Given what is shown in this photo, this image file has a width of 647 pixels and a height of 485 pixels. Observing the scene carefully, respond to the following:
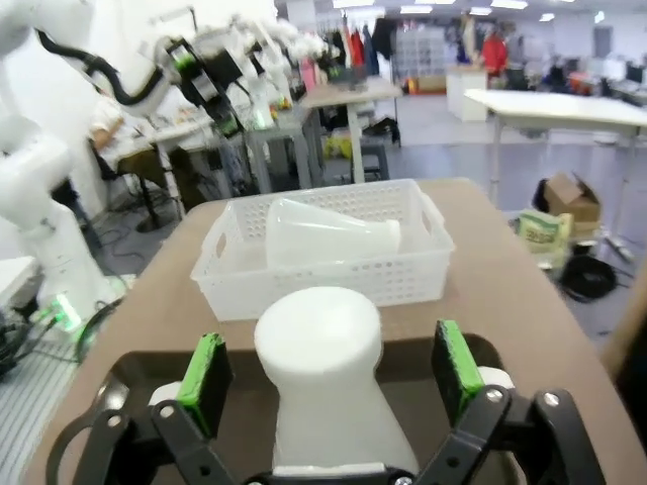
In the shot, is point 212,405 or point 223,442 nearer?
point 212,405

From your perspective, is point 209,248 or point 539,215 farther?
point 539,215

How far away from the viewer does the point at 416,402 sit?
295 mm

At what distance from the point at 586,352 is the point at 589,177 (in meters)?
3.492

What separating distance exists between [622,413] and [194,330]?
0.469 m

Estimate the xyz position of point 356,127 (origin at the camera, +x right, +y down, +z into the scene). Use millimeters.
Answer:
(199, -780, 2209)

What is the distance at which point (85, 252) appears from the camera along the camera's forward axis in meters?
0.655

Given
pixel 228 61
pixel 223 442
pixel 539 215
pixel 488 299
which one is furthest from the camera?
pixel 539 215

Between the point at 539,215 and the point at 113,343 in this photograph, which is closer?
the point at 113,343

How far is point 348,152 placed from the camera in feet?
12.189

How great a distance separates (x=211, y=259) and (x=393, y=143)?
148.13 inches

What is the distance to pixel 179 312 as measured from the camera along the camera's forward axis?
449 mm

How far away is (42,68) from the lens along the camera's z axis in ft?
7.110

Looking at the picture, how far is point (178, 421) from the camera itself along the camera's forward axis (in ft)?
0.279

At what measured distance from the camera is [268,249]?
1.431 feet

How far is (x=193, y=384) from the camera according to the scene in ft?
0.341

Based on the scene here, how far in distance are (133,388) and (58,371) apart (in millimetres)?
379

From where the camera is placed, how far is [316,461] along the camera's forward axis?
0.515 ft

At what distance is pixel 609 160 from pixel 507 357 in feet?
14.418

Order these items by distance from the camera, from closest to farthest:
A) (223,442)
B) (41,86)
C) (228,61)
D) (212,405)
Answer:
(212,405)
(223,442)
(228,61)
(41,86)

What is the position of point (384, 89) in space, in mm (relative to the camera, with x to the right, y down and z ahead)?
(385, -1045, 2178)

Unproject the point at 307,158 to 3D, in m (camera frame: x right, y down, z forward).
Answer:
(-0.108, -0.606, 2.310)

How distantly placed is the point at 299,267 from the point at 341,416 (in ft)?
0.762
